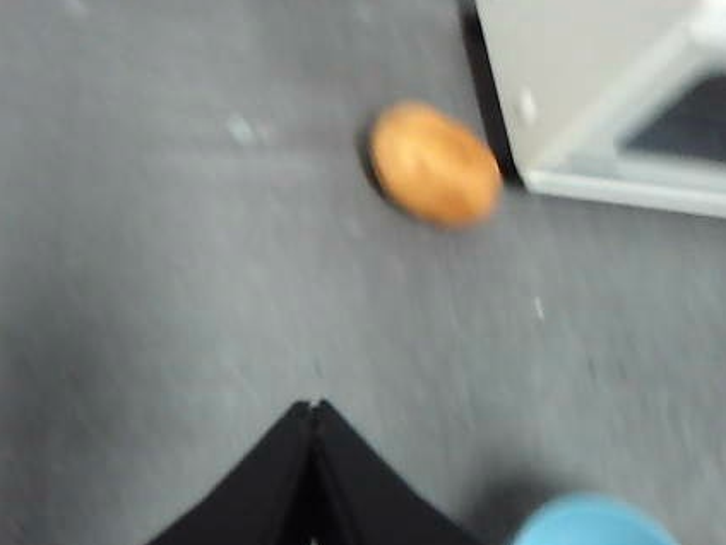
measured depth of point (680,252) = 61 cm
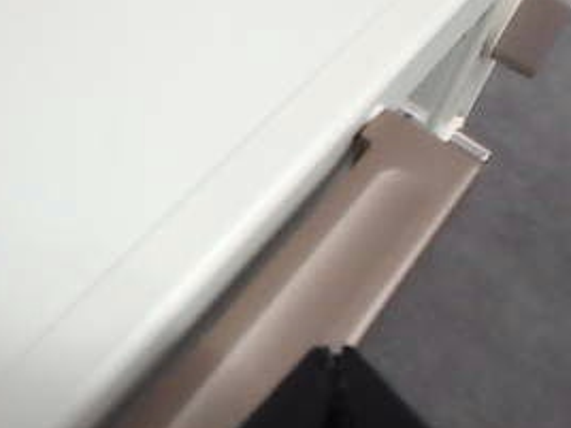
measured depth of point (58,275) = 17 cm
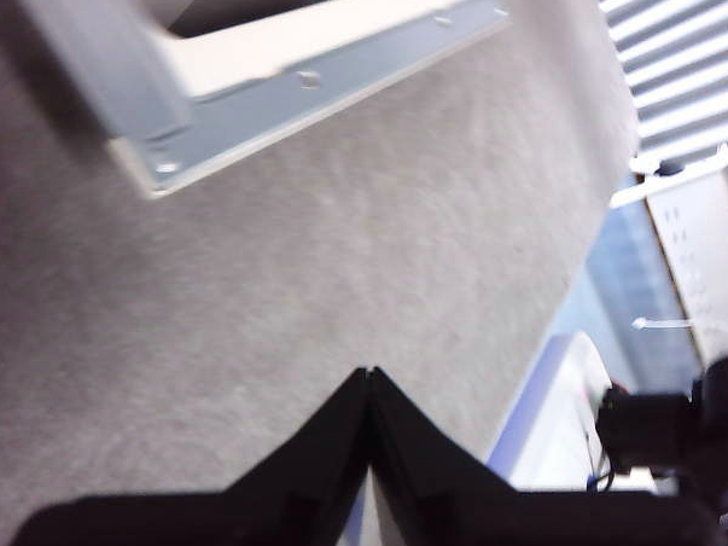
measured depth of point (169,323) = 20 cm
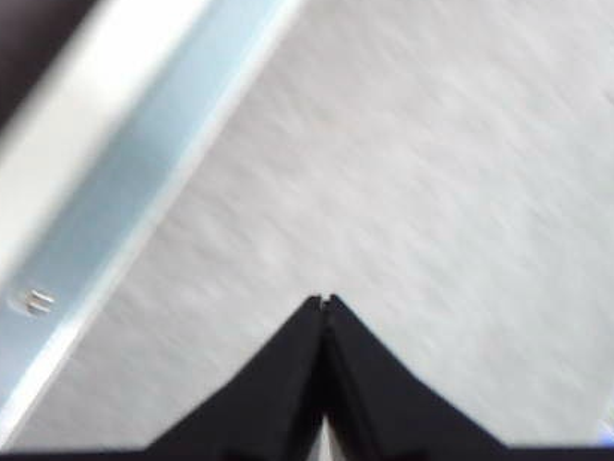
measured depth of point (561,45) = 28 cm
